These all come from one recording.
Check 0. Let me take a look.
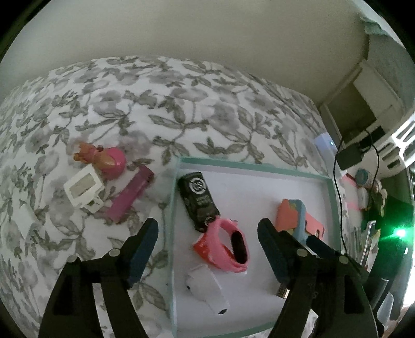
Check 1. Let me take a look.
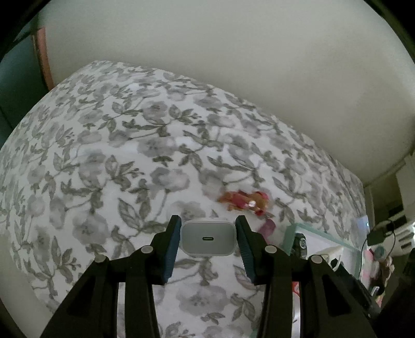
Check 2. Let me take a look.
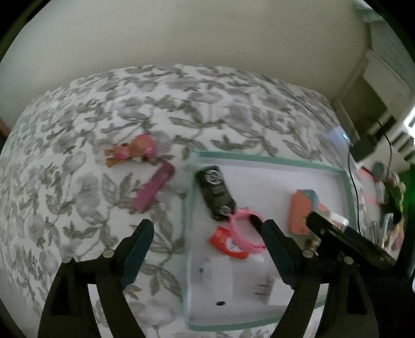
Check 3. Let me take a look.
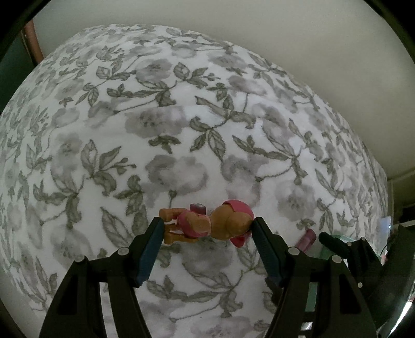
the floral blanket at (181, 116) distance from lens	18.1 centimetres
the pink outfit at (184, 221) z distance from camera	10.6 centimetres
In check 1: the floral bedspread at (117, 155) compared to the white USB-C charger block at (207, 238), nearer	The white USB-C charger block
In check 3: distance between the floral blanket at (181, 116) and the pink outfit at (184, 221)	12.9 centimetres
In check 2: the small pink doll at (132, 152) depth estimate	20.0 centimetres
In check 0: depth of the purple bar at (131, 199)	17.4 centimetres
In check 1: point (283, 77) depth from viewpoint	34.2 centimetres
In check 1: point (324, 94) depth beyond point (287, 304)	27.9 centimetres
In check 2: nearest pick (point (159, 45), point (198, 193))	Point (198, 193)
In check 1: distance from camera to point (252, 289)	20.3 centimetres
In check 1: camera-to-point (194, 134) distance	31.4 centimetres
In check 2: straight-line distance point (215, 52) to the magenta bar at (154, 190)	39.8 centimetres
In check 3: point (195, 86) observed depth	20.2 centimetres
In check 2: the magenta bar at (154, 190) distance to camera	20.5 centimetres
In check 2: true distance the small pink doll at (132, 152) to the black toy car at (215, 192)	12.4 centimetres
